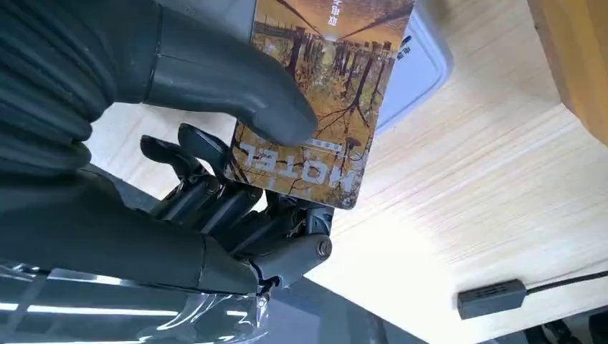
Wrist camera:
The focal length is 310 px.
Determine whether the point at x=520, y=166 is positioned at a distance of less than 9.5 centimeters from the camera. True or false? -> false
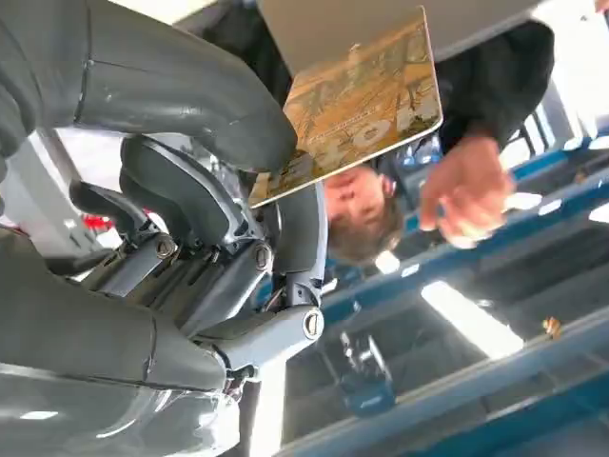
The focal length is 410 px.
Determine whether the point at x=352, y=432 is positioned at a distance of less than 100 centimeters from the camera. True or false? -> false
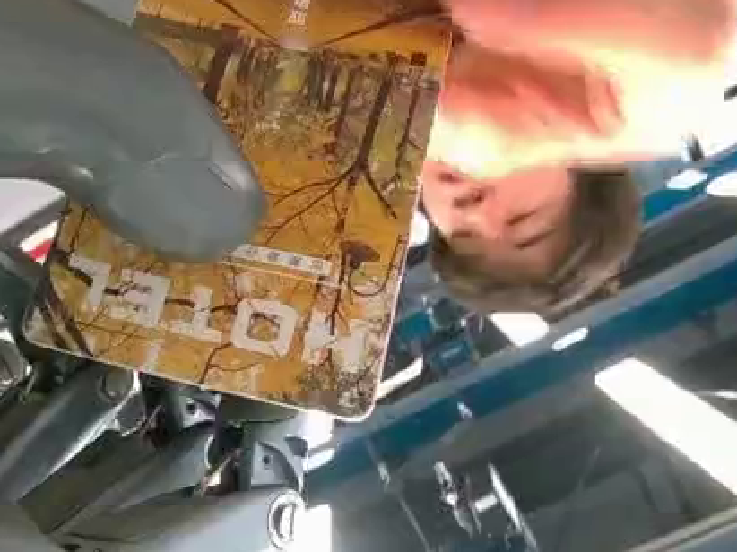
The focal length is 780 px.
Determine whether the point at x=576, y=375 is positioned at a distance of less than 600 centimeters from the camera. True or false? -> true
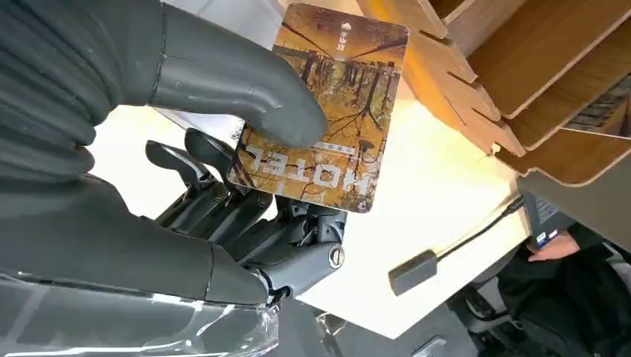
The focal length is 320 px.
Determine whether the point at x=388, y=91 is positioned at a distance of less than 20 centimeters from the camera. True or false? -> true
